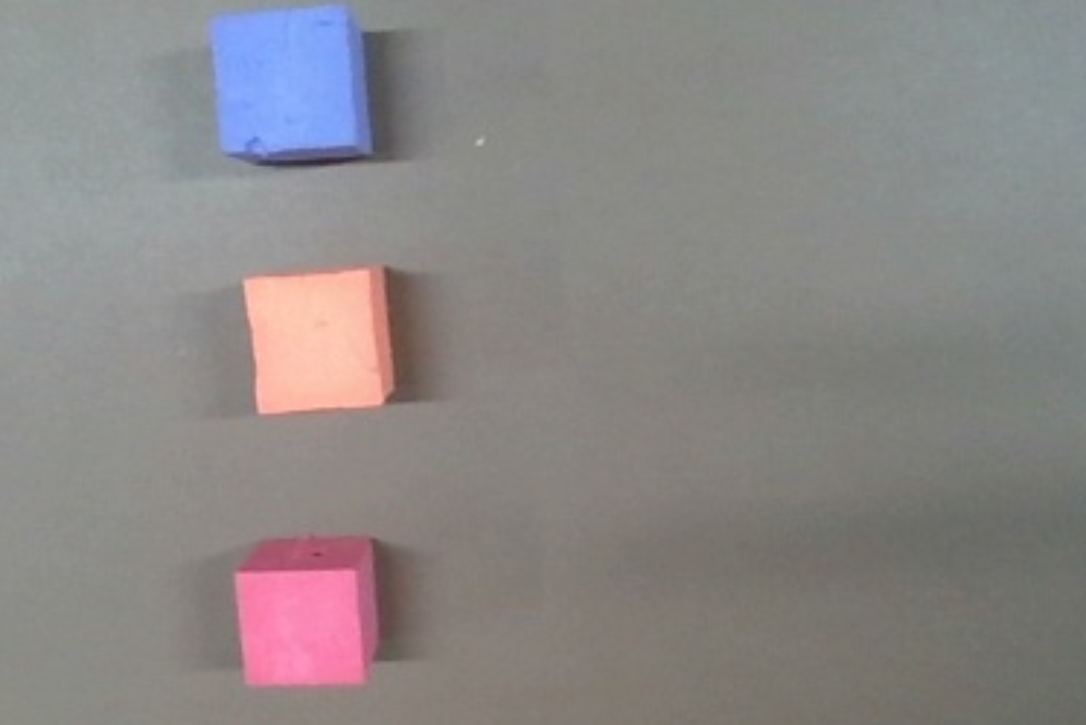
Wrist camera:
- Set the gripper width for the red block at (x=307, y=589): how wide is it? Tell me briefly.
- The red block at (x=307, y=589): about 6.6 cm.
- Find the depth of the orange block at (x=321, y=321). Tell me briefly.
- Approximately 51.7 cm.
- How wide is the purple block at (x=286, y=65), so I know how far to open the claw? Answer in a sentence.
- It's about 6.7 cm across.
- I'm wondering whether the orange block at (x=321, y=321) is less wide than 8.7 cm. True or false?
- True
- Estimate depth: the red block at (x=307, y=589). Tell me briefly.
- Approximately 54.5 cm.
